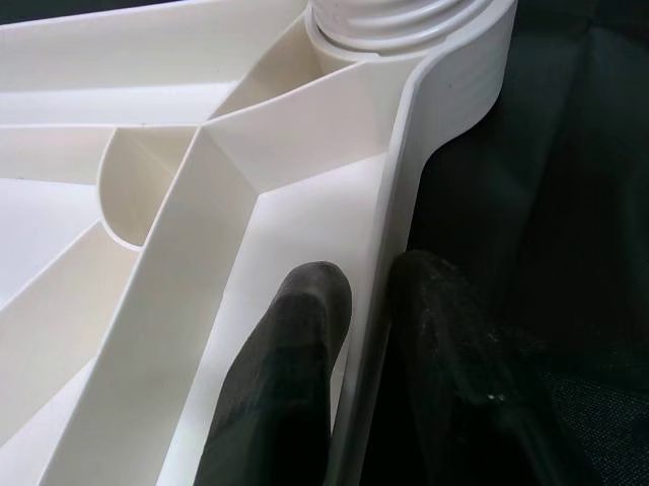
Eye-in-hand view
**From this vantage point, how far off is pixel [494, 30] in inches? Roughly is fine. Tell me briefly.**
Pixel [494, 30] sits 4 inches from the camera.

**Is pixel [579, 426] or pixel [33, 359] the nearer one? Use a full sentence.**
In the depth comparison of pixel [579, 426] and pixel [33, 359], the closer one is pixel [579, 426].

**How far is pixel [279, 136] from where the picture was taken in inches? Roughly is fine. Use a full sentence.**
The estimated depth of pixel [279, 136] from the camera is 5 inches.

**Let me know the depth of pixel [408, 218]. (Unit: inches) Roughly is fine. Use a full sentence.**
From the viewpoint of this photo, pixel [408, 218] is 5 inches away.

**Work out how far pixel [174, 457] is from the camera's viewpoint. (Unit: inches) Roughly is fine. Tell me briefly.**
The range from the camera to pixel [174, 457] is 5 inches.

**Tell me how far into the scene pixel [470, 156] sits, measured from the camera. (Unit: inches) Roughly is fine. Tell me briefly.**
The camera depth at pixel [470, 156] is 5 inches.

